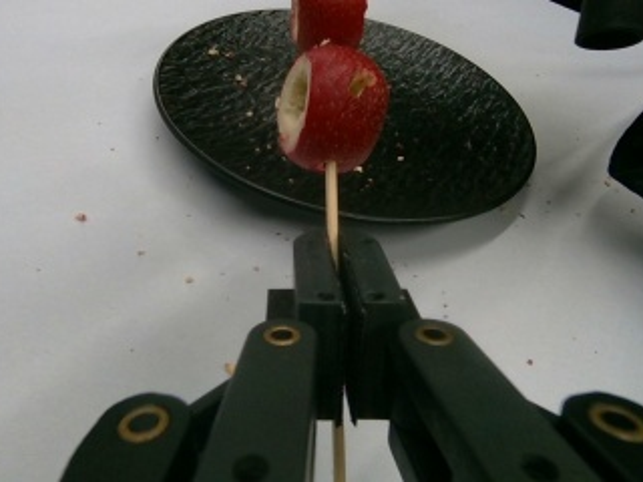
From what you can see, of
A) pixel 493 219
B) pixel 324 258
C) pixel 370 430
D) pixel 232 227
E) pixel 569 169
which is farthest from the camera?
pixel 569 169

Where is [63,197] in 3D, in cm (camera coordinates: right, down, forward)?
(-11.3, -1.9, 18.2)

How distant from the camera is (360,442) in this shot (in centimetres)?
13.6

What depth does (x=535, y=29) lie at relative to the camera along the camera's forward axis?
1.433 feet

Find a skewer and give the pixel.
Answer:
(330,201)

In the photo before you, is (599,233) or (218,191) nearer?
(218,191)

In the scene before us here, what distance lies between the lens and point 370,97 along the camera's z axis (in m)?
0.09

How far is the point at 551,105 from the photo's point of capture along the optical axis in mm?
329

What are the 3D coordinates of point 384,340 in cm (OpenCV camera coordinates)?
(1.1, 1.7, 7.5)

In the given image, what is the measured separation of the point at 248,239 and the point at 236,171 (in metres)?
0.03

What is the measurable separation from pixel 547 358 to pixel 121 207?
0.609 feet

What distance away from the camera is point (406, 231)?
0.21 metres

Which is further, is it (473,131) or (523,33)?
(523,33)

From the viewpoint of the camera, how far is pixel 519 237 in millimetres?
222

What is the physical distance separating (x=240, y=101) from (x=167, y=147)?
0.157 feet

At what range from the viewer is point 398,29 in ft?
1.03

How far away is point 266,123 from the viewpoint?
22.9 centimetres

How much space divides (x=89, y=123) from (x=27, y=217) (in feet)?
0.23
